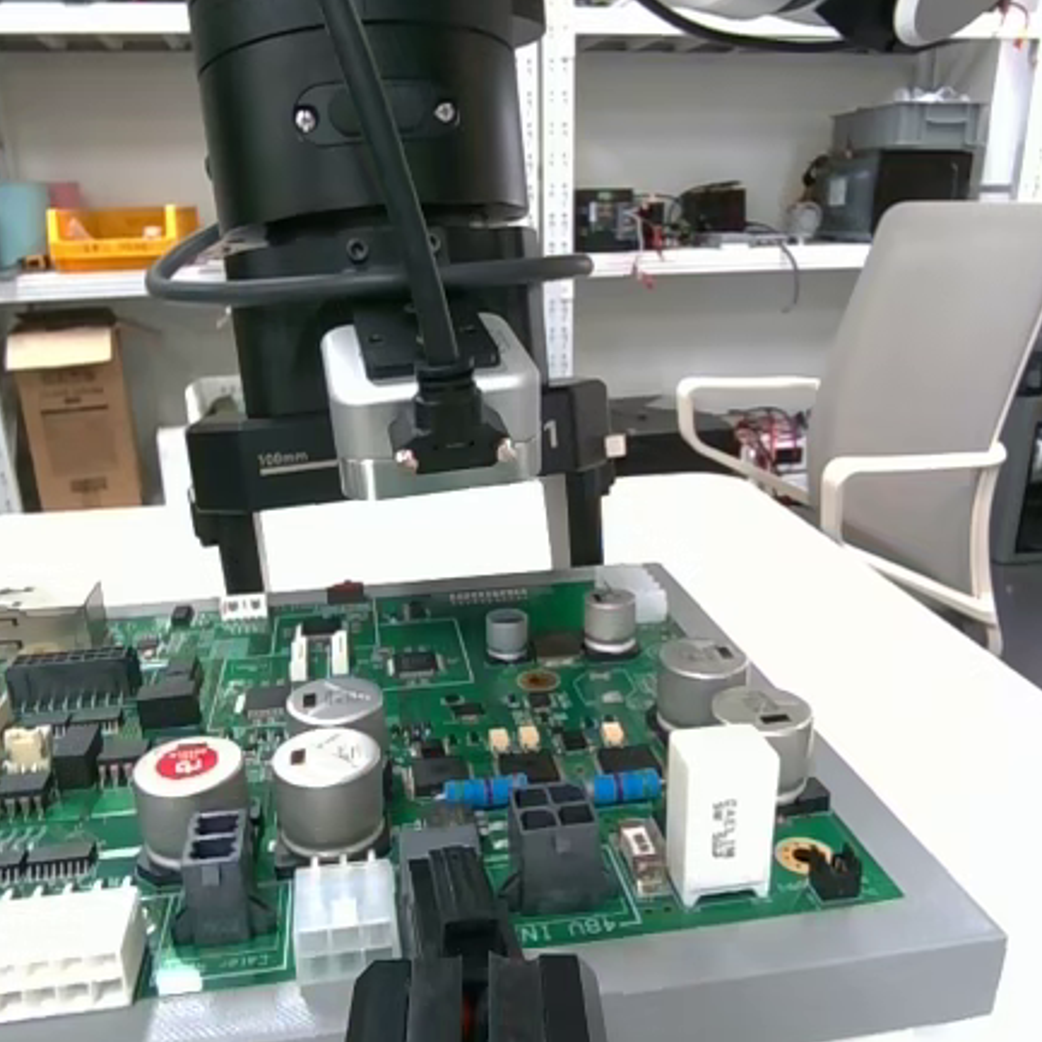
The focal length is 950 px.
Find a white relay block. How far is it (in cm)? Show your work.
Position in the image: (723, 800)
Edges: (723, 727), (723, 891)
Apparent span = 891 − 727 = 164 px
Physical span ≈ 2.7 cm
Depth = focal length × physical span ÷ apparent span = 950 × 2.7 ÷ 164 = 15.6 cm
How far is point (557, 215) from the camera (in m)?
2.171
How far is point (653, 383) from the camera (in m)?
2.859
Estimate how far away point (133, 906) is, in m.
0.141
